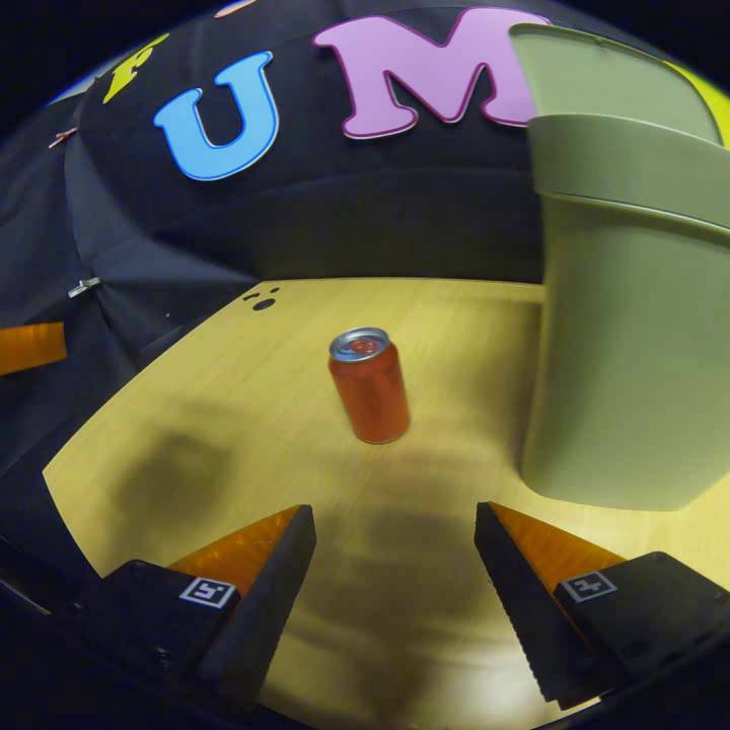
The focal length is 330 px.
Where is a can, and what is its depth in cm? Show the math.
Position in the image: (364, 353)
Edge pixels: (337, 392), (402, 379)
Span in the image = sqrt((402 - 337)**2 + (392 - 379)**2) = 66 px
Actual span ~ 5.7 cm
Distance = focal length * actual span / span in the image = 330 * 5.7 / 66 = 28.5 cm
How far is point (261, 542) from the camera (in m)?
0.103
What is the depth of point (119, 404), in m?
0.458
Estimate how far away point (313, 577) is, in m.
0.210
